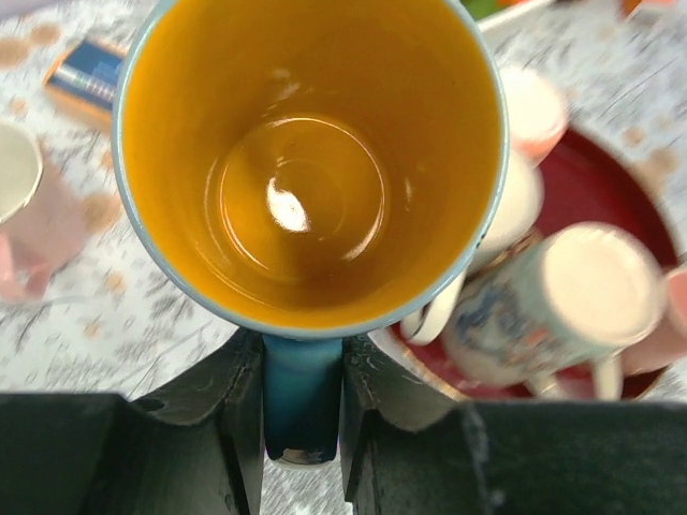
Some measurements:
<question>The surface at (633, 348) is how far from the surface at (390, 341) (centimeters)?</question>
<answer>17.6</answer>
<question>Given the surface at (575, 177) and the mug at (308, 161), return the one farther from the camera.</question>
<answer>surface at (575, 177)</answer>
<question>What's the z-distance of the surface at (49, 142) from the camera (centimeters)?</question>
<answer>39.9</answer>
